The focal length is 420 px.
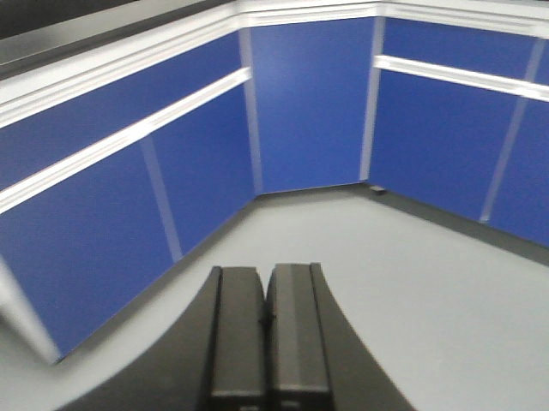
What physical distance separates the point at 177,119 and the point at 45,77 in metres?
0.347

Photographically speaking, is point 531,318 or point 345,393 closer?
point 345,393

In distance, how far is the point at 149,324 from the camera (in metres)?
1.167

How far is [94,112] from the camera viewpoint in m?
0.856

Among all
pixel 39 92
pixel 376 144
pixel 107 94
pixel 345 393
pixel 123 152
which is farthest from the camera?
pixel 376 144

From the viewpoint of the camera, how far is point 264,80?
122.0 centimetres

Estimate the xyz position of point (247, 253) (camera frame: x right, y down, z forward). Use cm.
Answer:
(-5.6, 21.6, 135.1)

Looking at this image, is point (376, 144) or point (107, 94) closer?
point (107, 94)

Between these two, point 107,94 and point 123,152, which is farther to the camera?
point 123,152

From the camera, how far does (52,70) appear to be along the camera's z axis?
75.3 cm

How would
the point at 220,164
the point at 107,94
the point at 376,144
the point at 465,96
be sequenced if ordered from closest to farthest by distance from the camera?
the point at 107,94 < the point at 465,96 < the point at 220,164 < the point at 376,144

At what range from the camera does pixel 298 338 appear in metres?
0.086

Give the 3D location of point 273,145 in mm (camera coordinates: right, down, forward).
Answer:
(27, -134, 1361)

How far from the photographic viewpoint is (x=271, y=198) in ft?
5.141

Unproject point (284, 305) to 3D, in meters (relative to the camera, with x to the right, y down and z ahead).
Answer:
(0.004, 0.027, 0.097)

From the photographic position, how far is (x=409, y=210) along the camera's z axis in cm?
145.9

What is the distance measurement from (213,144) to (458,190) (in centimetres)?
74.7

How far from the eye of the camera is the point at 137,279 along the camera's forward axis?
1125mm

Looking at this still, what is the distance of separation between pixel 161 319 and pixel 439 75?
1.003 m

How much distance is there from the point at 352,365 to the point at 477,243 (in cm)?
140.7

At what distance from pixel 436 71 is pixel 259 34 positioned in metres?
0.480

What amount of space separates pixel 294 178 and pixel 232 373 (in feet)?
4.556

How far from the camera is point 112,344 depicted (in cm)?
112.3
